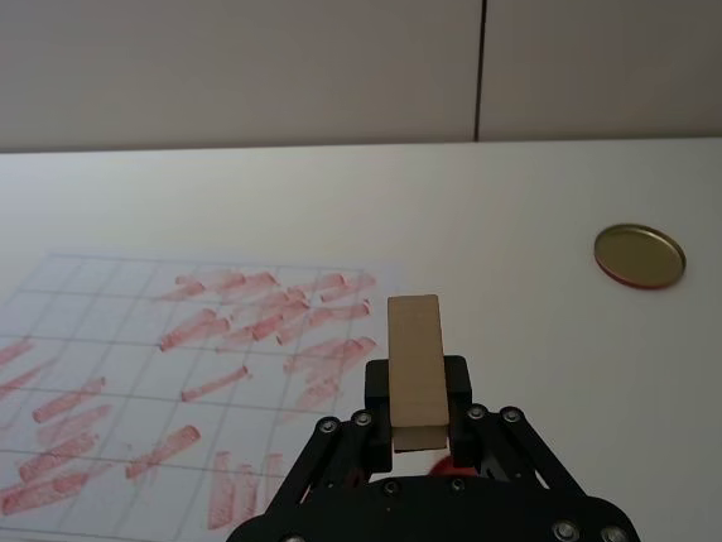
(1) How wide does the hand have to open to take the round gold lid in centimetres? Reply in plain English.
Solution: 6.6 centimeters or so.
